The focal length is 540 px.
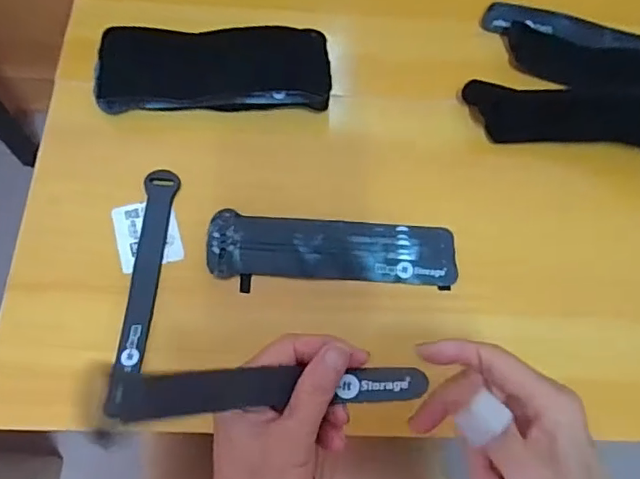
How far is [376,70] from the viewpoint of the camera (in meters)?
0.516

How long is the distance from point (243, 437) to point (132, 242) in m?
0.234

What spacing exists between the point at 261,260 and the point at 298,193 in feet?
0.229

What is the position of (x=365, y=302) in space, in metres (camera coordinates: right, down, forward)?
(0.038, 0.053, 0.445)

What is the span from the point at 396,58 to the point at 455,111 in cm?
8.3

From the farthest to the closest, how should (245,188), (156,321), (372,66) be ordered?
(372,66)
(245,188)
(156,321)

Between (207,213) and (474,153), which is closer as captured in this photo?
(207,213)

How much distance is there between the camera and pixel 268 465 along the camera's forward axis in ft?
0.830

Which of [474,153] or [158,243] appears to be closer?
[158,243]

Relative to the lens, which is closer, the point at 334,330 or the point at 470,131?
the point at 334,330

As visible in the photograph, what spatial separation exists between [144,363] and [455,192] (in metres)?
0.304

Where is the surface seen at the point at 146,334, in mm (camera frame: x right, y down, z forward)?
(-131, 72, 410)

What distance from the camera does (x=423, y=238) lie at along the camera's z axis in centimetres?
44.8

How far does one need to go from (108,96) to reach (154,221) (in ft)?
0.402

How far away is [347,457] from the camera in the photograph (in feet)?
1.605

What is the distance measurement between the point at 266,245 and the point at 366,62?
21.2 cm

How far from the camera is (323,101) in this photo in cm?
49.1

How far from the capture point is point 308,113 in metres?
0.493

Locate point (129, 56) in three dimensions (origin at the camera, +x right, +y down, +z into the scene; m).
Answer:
(-0.171, -0.164, 0.492)

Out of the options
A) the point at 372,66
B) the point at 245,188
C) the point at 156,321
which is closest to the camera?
the point at 156,321

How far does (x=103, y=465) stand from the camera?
2.902 feet

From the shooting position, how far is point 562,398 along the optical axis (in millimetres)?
265

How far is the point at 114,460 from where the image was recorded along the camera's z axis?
899 mm
